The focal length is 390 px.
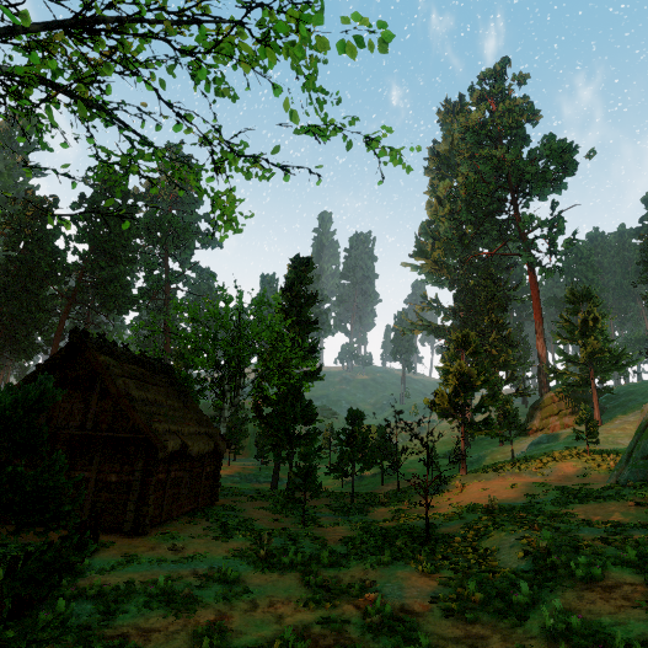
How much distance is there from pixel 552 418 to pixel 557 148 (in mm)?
35822

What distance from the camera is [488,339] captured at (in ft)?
190

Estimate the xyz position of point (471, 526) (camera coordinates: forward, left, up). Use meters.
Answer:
(15.51, -6.09, -8.36)

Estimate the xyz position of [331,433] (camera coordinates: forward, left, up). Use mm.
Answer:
(58822, -1265, -16661)

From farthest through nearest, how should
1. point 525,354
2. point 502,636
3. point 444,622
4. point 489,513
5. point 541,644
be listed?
point 525,354 → point 489,513 → point 444,622 → point 502,636 → point 541,644

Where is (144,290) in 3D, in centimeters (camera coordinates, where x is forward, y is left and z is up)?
(6359, 2789, 501)

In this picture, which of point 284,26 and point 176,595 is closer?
point 284,26

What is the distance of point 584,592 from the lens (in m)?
8.15

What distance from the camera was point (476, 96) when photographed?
67.5 metres

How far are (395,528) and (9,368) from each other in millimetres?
87760

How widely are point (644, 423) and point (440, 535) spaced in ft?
47.8

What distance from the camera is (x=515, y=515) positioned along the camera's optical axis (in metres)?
15.5

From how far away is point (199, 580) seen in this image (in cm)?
1080

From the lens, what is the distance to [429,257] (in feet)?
251

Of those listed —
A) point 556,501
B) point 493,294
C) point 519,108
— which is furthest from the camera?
point 519,108

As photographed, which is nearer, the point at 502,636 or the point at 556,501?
the point at 502,636

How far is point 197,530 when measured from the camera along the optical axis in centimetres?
1642

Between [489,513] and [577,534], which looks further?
[489,513]

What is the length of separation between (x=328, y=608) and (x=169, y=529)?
32.0 feet

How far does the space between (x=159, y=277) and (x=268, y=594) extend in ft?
200

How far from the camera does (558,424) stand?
49154 mm

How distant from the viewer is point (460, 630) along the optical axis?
26.8 ft

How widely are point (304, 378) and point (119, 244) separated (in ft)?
151
